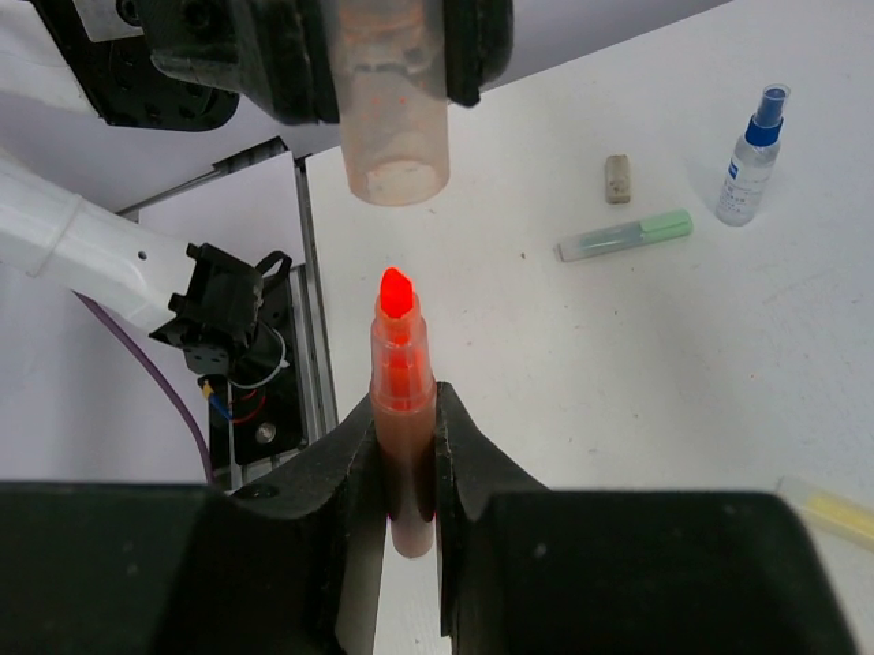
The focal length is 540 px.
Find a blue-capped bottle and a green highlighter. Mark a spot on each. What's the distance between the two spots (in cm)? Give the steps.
Blue-capped bottle: pixel (757, 149), depth ≈ 40.7 cm
Green highlighter: pixel (675, 224), depth ≈ 47.6 cm
Offset in the image plane ≈ 5.5 cm
Depth offset = 47.6 − 40.7 = 6.9 cm
Distance = √(offset in the image plane² + depth offset²) = √(5.5² + 6.9²) = 8.8 cm
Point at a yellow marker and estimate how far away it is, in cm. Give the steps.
Pixel: (836, 515)
Edges: (821, 528), (836, 495)
Span in the image = √((836 − 821)² + (528 − 495)²) = 36 px
Real span ≈ 2.5 cm
Depth = focal length × real span / span in the image = 540 × 2.5 / 36 = 37.5 cm
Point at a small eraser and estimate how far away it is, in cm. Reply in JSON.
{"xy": [617, 171], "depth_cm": 52.4}
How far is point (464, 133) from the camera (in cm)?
62.0
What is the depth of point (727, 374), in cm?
42.0
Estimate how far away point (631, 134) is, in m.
0.557
